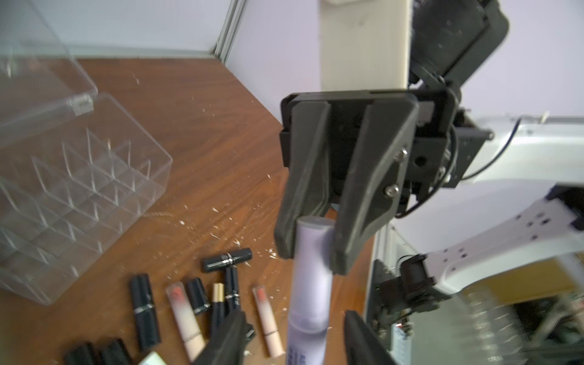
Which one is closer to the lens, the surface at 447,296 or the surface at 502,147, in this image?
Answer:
surface at 502,147
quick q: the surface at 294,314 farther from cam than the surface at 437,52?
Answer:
no
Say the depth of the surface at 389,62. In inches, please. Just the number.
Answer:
4.3
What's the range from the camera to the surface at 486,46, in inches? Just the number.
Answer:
5.9
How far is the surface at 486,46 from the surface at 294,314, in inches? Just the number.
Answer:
8.5
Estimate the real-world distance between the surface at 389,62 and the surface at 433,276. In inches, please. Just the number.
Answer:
15.6
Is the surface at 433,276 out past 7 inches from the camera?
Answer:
yes
